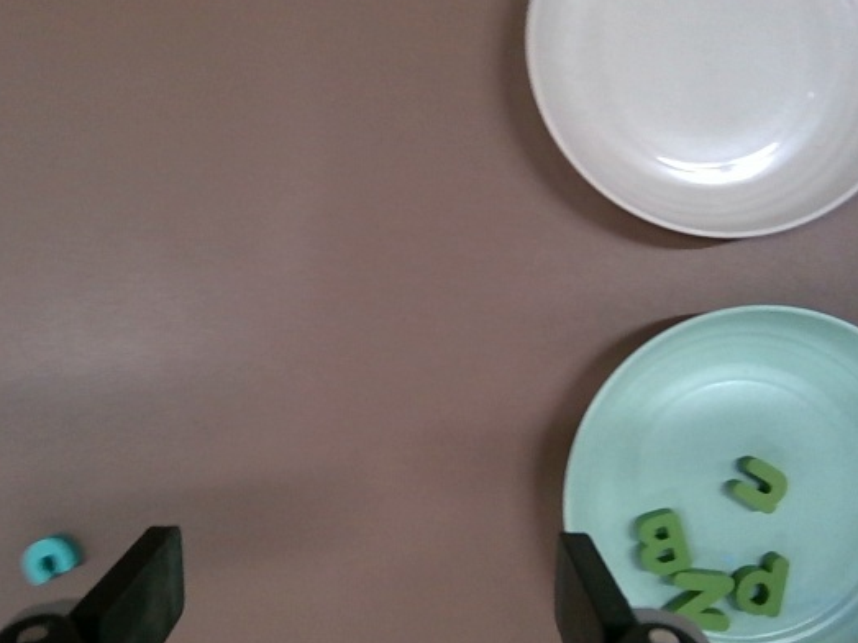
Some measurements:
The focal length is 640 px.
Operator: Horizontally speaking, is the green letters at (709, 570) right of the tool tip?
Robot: Yes
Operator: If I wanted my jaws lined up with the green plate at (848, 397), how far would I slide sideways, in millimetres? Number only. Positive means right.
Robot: +237
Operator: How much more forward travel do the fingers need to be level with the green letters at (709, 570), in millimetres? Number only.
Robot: 160
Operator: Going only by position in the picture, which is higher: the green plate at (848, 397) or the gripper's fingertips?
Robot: The green plate at (848, 397)
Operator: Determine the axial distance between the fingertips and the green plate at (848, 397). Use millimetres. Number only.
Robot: 164
